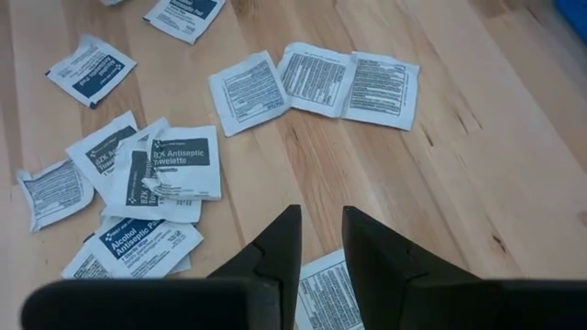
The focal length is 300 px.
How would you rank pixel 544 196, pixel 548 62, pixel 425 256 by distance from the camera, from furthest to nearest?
pixel 548 62, pixel 544 196, pixel 425 256

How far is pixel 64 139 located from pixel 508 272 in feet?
0.999

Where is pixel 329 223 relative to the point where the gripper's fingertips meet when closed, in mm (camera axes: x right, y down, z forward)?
(12, 17, 78)

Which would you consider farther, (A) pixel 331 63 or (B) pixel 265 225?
(A) pixel 331 63

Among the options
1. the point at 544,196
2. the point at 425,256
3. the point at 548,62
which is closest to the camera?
the point at 425,256

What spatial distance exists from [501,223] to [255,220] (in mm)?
153

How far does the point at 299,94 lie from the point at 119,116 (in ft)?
0.427

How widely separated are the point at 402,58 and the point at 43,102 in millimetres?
270

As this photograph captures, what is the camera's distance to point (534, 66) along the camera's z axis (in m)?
0.214

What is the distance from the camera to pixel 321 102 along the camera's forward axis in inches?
8.27

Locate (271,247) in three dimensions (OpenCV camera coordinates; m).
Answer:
(-0.006, 0.020, 0.073)

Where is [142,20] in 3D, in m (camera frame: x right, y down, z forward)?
(-0.123, -0.118, 0.241)

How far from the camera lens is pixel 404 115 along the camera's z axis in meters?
0.205

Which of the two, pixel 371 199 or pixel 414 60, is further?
pixel 414 60

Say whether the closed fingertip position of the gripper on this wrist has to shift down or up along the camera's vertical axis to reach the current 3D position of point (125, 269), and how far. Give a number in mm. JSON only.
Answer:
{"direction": "down", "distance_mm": 42}

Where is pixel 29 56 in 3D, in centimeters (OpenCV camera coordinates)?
(-20.9, -8.7, 23.5)

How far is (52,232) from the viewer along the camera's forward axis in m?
0.193

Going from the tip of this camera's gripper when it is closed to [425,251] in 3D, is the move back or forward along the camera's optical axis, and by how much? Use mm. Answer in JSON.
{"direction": "back", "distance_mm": 38}

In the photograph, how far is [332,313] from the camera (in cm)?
17.2

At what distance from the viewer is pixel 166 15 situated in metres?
0.241

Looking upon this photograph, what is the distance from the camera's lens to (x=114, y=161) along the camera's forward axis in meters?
0.193

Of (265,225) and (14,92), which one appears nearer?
(265,225)

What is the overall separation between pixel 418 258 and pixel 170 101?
20.4cm

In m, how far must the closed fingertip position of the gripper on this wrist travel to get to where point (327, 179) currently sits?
0.088

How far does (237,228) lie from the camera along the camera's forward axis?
0.620 feet

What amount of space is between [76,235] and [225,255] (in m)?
0.099

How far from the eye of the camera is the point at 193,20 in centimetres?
23.8
